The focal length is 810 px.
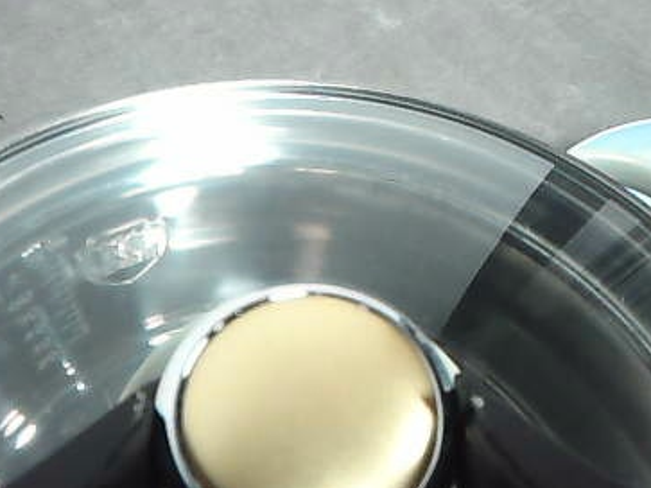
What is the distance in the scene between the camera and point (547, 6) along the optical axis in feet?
1.526

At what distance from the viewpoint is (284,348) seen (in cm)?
11.6

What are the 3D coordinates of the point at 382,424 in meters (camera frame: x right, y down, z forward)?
(0.008, 0.025, 0.111)

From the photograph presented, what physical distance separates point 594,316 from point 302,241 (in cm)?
7.9

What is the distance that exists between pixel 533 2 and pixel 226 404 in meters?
0.410

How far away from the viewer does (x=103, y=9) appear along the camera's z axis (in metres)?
0.434

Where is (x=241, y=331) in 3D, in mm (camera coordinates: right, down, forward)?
(-12, 13, 118)

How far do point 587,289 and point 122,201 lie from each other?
125 millimetres

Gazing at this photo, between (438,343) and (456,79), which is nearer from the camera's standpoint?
(438,343)

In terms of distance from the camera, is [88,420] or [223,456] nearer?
[223,456]

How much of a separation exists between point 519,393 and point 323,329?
111mm

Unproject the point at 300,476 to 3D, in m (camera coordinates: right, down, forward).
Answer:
(-0.003, 0.031, 0.107)

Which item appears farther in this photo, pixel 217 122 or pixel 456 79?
pixel 456 79

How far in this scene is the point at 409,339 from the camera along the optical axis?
0.389 ft

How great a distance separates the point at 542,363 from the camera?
0.212m

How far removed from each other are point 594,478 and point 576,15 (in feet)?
1.355

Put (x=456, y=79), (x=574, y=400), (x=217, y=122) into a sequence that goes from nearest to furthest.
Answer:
1. (x=574, y=400)
2. (x=217, y=122)
3. (x=456, y=79)

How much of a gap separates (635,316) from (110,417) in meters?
0.137

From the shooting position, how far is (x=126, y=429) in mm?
109

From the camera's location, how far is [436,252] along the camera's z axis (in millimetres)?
223

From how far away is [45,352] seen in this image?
21.9 centimetres

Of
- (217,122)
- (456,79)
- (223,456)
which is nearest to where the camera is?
(223,456)

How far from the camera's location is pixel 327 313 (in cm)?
11.9
